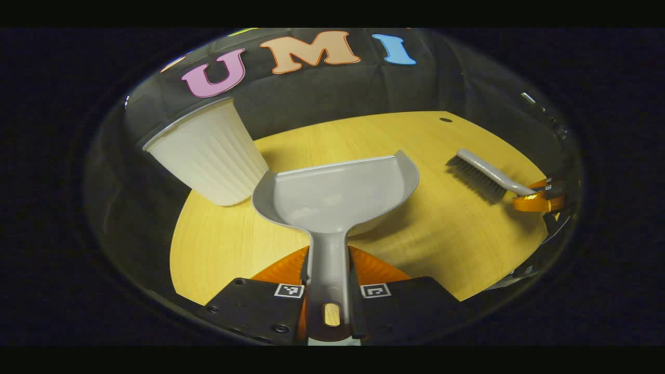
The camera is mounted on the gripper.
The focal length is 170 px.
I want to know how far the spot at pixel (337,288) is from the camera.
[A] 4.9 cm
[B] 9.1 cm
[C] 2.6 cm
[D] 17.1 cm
B
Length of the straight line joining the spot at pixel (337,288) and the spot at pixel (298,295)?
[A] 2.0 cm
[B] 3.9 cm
B
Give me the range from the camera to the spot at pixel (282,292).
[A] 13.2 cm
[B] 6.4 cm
B
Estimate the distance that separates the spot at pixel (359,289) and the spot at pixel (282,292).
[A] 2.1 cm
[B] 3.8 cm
B
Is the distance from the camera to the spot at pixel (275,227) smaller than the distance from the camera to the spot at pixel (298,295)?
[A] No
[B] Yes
A
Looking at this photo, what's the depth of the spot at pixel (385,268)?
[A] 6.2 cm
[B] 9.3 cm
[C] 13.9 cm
B
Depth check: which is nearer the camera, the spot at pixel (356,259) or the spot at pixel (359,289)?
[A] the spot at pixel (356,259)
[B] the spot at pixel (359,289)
B
